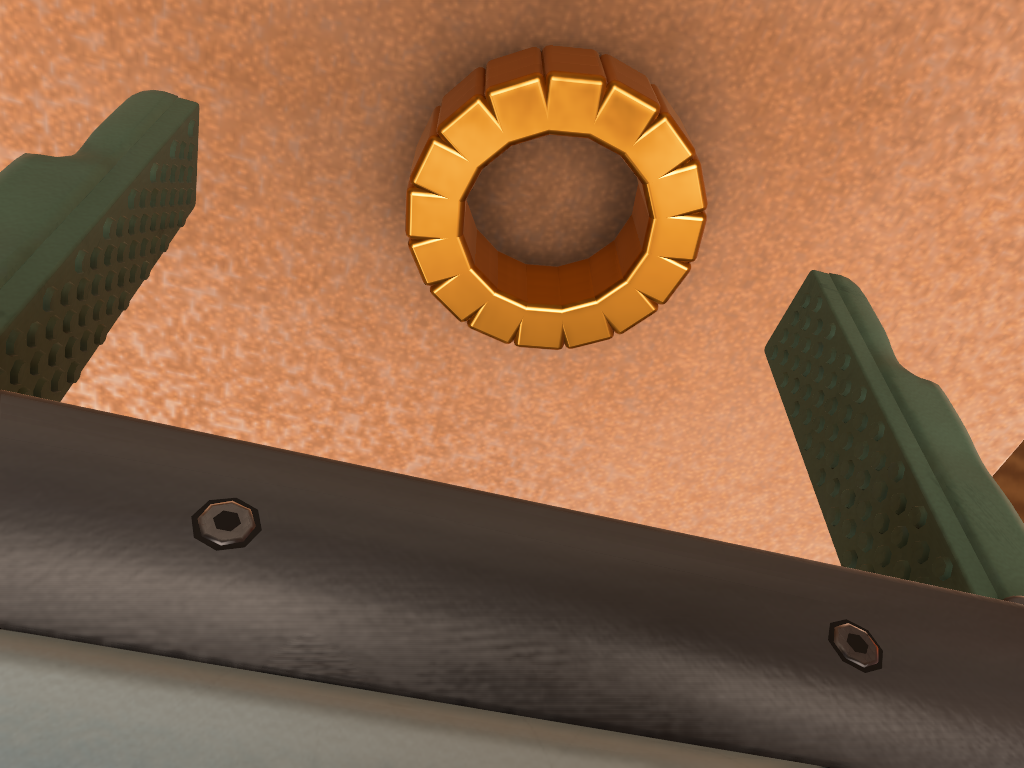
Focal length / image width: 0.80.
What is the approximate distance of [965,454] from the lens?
0.387ft

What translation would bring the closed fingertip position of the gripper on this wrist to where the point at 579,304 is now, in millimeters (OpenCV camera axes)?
(20, 4, 89)

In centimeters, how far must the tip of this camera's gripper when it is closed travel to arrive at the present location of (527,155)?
9.6

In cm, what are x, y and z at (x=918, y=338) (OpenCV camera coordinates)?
(13.8, -1.5, 27.8)

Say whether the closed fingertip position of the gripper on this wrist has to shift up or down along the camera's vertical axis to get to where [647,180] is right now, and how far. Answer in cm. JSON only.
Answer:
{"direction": "up", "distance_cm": 2.7}

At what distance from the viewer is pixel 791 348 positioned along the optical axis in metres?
0.15

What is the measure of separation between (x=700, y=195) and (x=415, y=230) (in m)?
0.08

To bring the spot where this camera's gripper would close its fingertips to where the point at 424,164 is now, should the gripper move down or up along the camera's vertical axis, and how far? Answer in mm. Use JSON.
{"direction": "up", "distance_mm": 30}

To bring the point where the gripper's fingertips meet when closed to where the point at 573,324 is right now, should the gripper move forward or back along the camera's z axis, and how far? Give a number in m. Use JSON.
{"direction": "forward", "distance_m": 0.092}

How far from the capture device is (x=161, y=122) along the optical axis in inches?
4.98

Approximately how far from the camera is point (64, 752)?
44mm

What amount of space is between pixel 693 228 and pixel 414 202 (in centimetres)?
7.6

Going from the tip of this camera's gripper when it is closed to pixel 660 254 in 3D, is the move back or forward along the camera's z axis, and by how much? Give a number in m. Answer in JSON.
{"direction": "forward", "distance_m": 0.078}

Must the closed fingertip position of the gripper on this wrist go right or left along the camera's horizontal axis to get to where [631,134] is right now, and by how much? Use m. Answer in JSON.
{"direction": "right", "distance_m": 0.031}

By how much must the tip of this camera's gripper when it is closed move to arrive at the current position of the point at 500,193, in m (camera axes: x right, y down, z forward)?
(-0.003, -0.030, 0.095)

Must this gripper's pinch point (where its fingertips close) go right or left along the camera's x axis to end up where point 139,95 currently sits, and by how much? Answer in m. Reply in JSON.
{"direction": "left", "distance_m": 0.059}

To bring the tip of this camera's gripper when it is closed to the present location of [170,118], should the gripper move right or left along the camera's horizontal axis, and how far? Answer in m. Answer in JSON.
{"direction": "left", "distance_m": 0.053}

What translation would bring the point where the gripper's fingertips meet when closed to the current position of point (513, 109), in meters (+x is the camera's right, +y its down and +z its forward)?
(0.001, -0.041, 0.054)

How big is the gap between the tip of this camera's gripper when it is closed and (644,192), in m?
0.08

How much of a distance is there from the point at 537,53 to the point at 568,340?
0.08 metres
